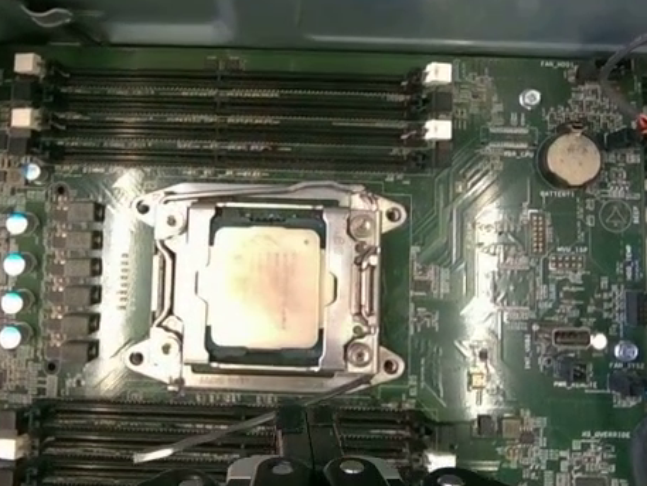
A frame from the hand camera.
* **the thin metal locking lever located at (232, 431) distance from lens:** 0.21 m
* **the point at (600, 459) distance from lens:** 0.22 m
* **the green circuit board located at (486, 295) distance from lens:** 0.22 m
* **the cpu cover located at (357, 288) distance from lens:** 0.21 m
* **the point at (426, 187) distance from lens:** 0.22 m
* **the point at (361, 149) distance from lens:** 0.21 m
